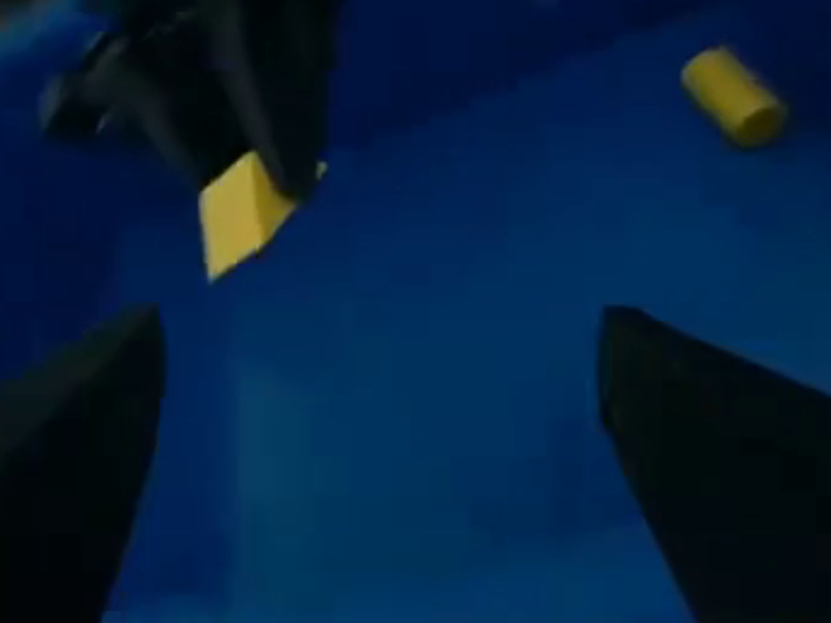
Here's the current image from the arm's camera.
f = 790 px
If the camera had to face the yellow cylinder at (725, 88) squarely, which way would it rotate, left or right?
right
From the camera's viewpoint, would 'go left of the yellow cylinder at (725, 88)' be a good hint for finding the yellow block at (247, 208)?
yes
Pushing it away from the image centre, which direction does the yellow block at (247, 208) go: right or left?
left
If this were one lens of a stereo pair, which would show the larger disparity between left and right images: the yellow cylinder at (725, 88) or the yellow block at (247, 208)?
the yellow block
